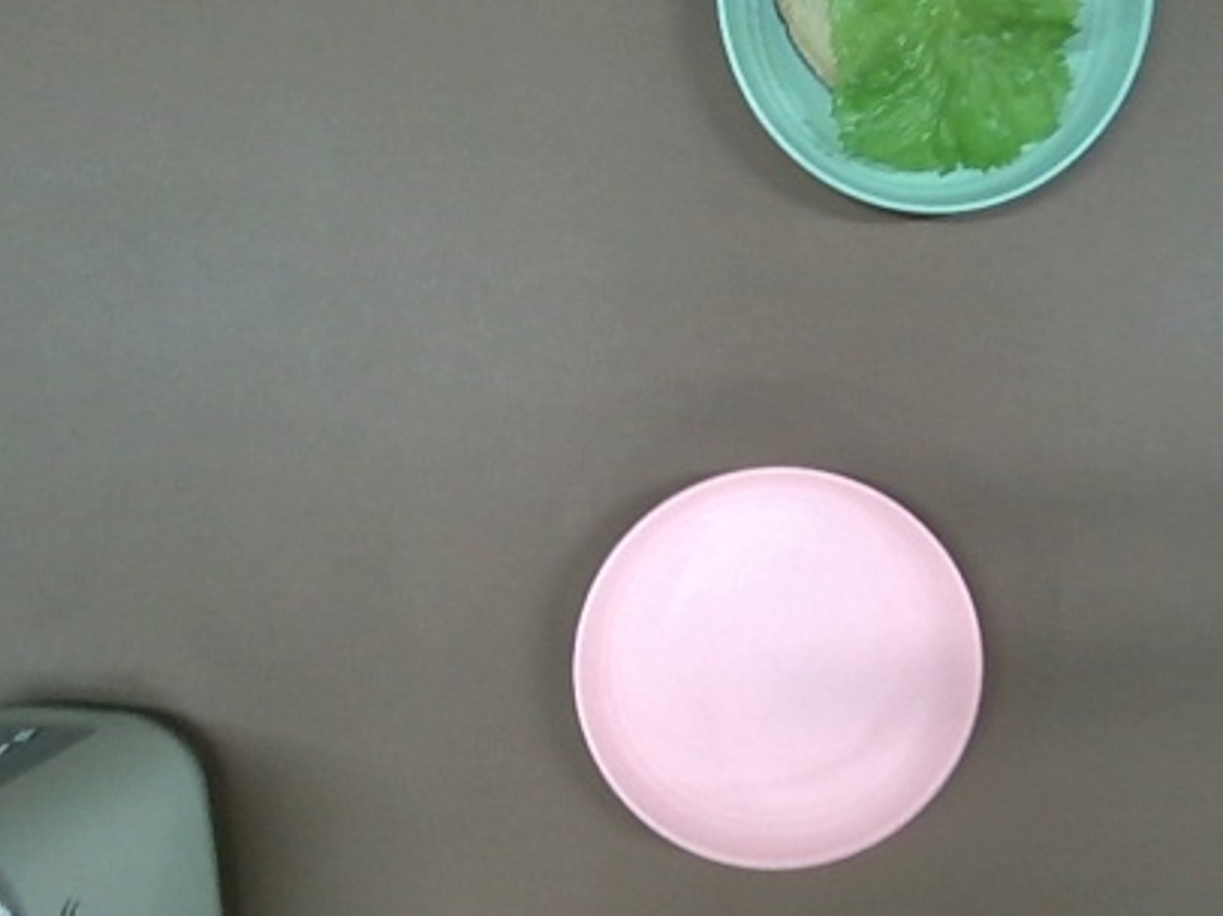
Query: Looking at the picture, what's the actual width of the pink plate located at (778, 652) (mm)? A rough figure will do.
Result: My estimate is 199 mm.
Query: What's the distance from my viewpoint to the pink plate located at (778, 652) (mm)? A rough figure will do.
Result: Depth: 588 mm.
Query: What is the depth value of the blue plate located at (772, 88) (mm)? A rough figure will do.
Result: It's 535 mm away.
